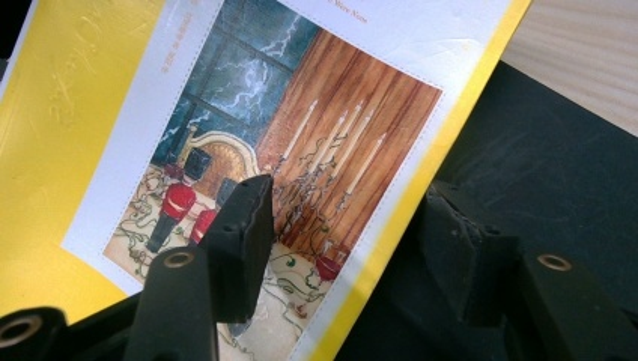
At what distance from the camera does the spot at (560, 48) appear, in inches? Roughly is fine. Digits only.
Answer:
6
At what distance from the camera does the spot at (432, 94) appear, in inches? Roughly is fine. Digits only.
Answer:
4
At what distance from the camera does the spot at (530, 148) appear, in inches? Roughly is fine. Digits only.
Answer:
4
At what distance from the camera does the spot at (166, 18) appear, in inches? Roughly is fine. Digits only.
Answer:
5
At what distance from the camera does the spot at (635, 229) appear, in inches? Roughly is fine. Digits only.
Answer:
4
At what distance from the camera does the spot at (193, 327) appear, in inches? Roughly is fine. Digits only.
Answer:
2
